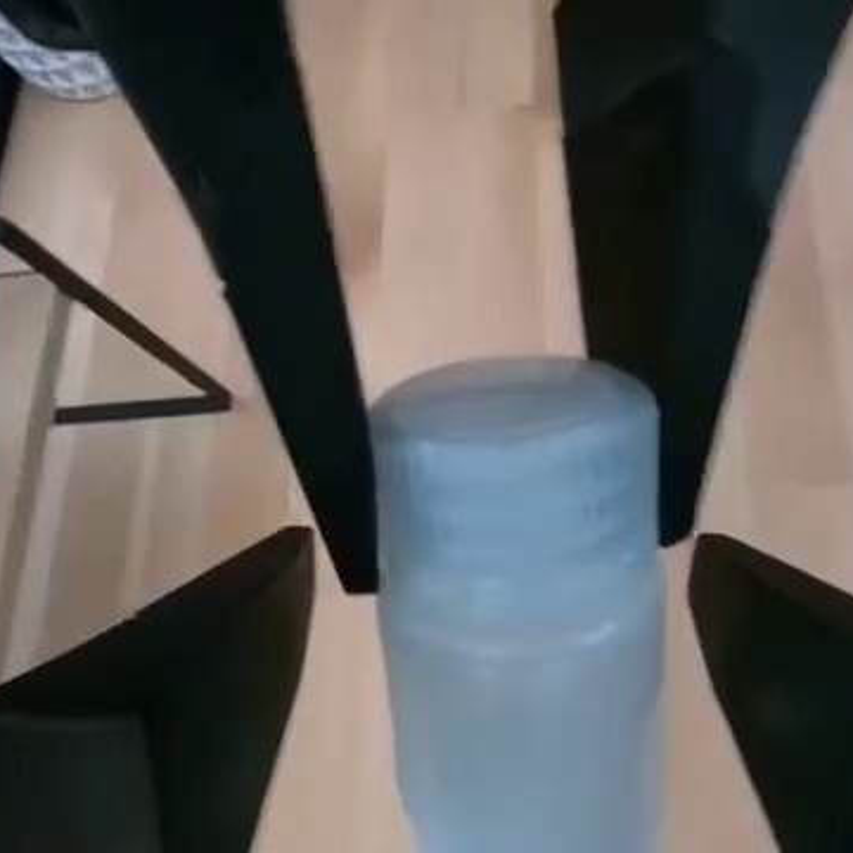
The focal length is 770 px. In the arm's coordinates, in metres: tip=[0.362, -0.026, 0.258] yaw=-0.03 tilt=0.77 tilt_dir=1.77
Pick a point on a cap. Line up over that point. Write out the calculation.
Cap: at (515, 439)
Where the gripper would land: (506, 567)
Error right in the image ≈ 0.007 m
Error up in the image ≈ 0.003 m
Image right, in the arm's axes = (cos(yaw), sin(yaw)) = (cos(-0.03), sin(-0.03)) = (1.000, -0.030)
Image up, in the arm's axes = (-sin(yaw), cos(yaw)) = (0.030, 1.000)
Move = error right × image right + error up × image up = 0.007 × (1.000, -0.030) + 0.003 × (0.030, 1.000) = (0.007, 0.003) m
New position = tip + move = (0.362, -0.026) + (0.007, 0.003) = (0.369, -0.023) m
Length of the move = √(0.007² + 0.003²) = 0.008 m
Lined up to begin with (within 0.02 m)? 0.008 < 0.02, so yes
